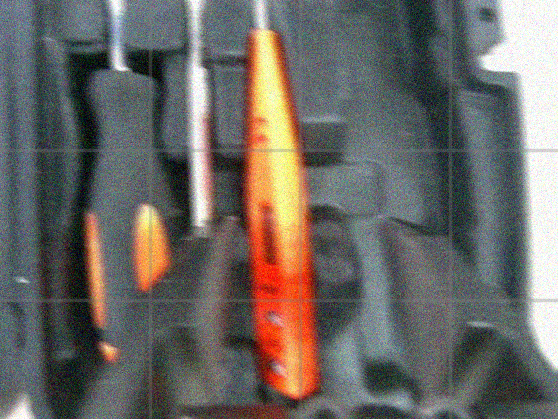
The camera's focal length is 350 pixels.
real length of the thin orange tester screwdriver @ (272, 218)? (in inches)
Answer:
4.2 in
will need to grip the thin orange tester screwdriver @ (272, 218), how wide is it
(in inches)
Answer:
0.8 in
